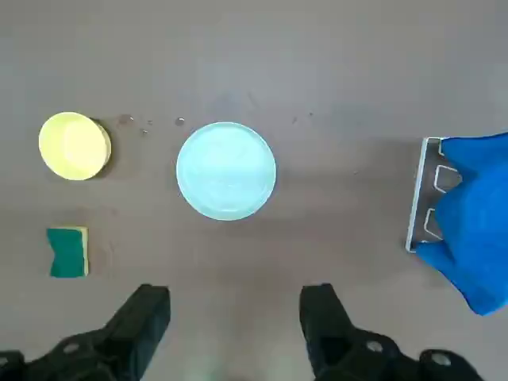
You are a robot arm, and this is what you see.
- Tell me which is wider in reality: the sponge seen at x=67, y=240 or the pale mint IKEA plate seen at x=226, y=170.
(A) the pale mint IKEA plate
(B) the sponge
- A
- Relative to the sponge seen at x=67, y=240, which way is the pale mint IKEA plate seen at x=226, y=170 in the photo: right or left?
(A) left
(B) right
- B
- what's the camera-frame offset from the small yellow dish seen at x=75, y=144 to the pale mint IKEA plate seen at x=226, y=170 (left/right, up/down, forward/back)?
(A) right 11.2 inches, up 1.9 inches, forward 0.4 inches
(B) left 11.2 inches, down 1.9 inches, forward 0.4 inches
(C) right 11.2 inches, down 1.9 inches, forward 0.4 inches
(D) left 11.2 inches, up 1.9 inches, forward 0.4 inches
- C
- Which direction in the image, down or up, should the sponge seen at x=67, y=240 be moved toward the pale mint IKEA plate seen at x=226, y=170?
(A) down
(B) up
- B
